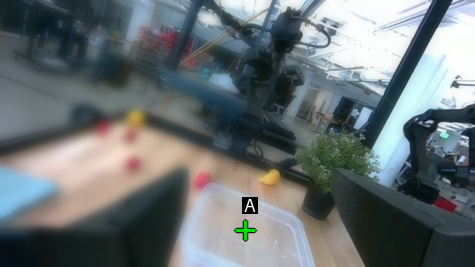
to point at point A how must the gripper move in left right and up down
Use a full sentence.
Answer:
In the plane perpendicular to the gripper's axis, the tool must move to align with point A by 0.1 cm left and 23.4 cm down.
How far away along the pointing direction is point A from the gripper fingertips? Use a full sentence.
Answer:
In the pointing direction, the distance still to close between the jaws and point A is 23.1 cm.
